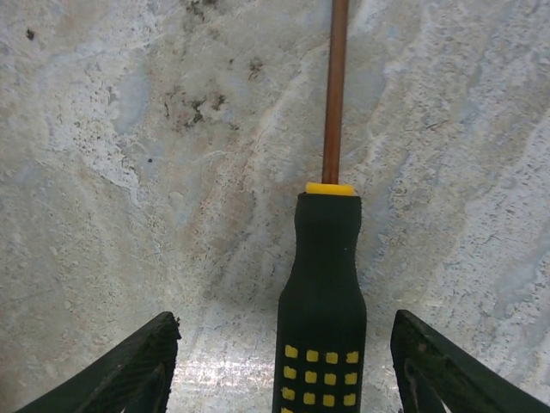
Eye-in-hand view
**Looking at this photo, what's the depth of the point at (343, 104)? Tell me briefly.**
Looks like 0.103 meters.

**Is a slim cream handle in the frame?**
No

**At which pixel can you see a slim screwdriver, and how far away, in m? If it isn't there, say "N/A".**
(323, 293), 0.088 meters

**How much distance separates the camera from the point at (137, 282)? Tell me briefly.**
Around 0.113 meters.

